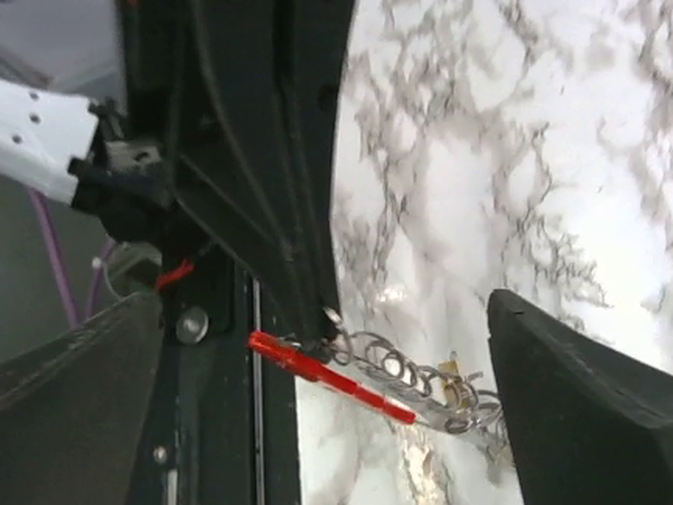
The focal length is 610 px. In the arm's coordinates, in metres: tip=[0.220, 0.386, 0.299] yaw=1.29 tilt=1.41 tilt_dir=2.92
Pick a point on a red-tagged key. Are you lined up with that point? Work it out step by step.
Red-tagged key: pixel (265, 344)
Spot straight below the gripper: (490, 470)
Offset right in the picture ≈ -0.051 m
Offset up in the picture ≈ 0.019 m
Picture right, in the arm's axes = (cos(yaw), sin(yaw)) = (cos(1.29), sin(1.29)) = (0.277, 0.961)
Picture up, in the arm's axes = (-sin(yaw), cos(yaw)) = (-0.961, 0.277)
Move = offset right × picture right + offset up × picture up = -0.051 × (0.277, 0.961) + 0.019 × (-0.961, 0.277) = (-0.032, -0.044) m
Target = tip + move = (0.220, 0.386) + (-0.032, -0.044) = (0.188, 0.342) m
Length of the move = √((-0.032)² + (-0.044)²) = 0.054 m
Lined up (within 0.02 m)? 0.054 ≥ 0.02, so no
